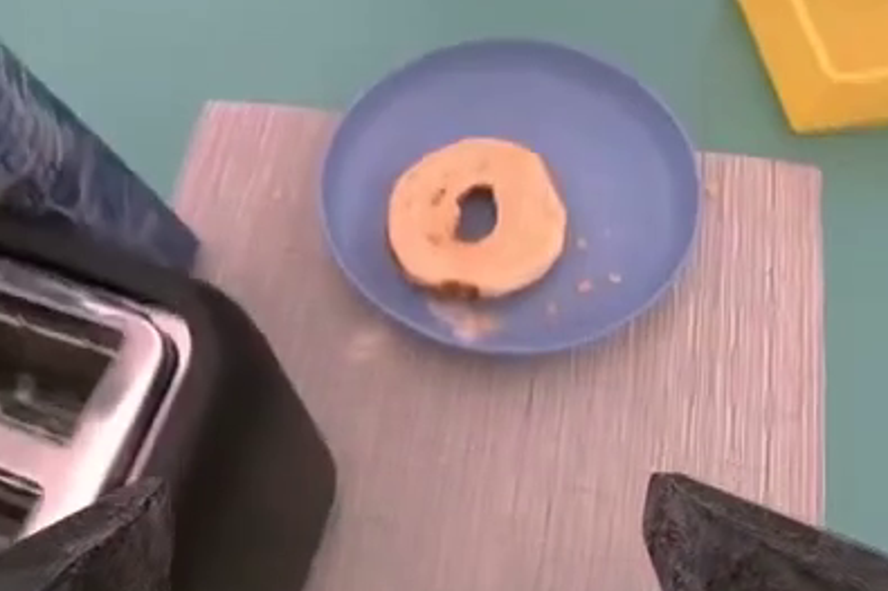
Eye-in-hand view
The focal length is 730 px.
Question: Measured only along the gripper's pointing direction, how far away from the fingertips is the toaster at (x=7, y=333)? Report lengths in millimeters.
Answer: 129 millimeters along the approach axis.

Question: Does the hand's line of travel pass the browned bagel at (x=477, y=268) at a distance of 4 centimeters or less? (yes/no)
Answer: no

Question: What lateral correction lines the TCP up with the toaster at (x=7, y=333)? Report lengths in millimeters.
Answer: Around 123 millimeters to the left.

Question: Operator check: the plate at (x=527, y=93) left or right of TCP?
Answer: Right, judging by the image.

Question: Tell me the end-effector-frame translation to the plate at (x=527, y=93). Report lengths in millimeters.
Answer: Go 86 millimeters to the right, 71 millimeters up and 352 millimeters forward.

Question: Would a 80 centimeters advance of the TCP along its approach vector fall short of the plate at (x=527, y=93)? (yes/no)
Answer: no

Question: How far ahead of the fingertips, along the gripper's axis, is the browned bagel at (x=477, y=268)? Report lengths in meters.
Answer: It's 0.267 meters.

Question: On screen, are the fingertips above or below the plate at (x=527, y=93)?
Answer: The fingertips appear below the plate at (x=527, y=93) in the image.

